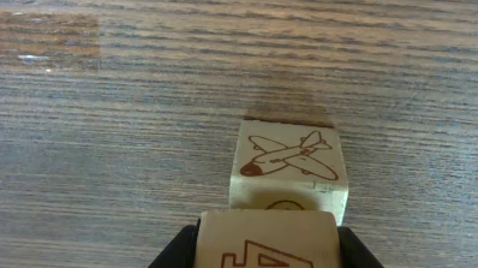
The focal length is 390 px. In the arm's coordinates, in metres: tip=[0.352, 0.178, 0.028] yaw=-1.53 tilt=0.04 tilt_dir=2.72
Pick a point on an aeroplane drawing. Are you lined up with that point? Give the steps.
Aeroplane drawing: pixel (281, 156)
Where the gripper would land: (268, 222)
Gap right in the image: about 0.004 m
Gap up in the image: about 0.013 m
Image right, in the arm's axes = (cos(yaw), sin(yaw)) = (cos(-1.53), sin(-1.53)) = (0.041, -0.999)
Image up, in the arm's axes = (-sin(yaw), cos(yaw)) = (0.999, 0.041)
Move = gap right * image right + gap up * image up = 0.004 * (0.041, -0.999) + 0.013 * (0.999, 0.041) = (0.013, -0.003) m
Goal = tip + move = (0.352, 0.178) + (0.013, -0.003) = (0.365, 0.175) m
Length of the move = sqrt(0.013^2 + (-0.003)^2) = 0.013 m
Lined up (within 0.02 m)? 0.013 < 0.02, so yes
